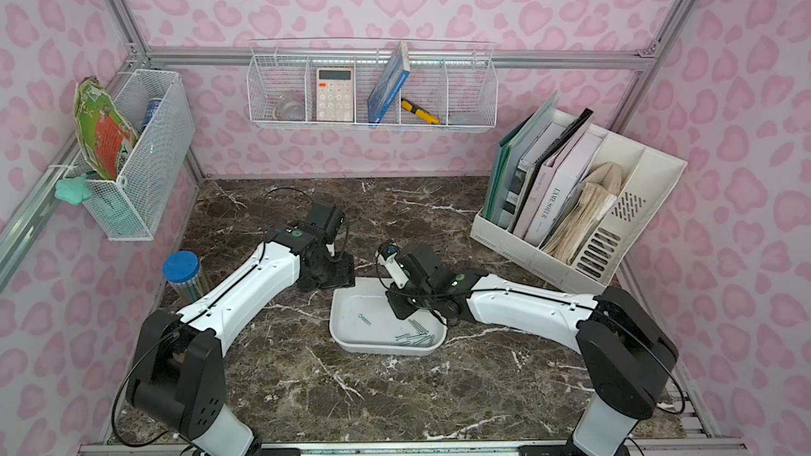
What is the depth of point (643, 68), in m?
0.981
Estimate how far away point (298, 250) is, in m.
0.600
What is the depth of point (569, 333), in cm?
49.6
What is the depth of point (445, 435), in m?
0.788
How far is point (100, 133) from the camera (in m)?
0.757
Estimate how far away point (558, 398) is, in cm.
83.0
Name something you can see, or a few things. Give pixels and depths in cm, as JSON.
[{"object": "beige paper bundle", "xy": [597, 195], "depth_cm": 88.2}, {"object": "blue lid clear jar", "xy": [180, 268], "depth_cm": 79.4}, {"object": "white file organizer rack", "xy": [614, 212], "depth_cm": 105.4}, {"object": "white pink calculator", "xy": [334, 86], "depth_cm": 97.1}, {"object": "green red snack bag", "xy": [104, 131], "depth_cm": 76.8}, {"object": "pink white book", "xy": [568, 164], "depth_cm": 88.9}]
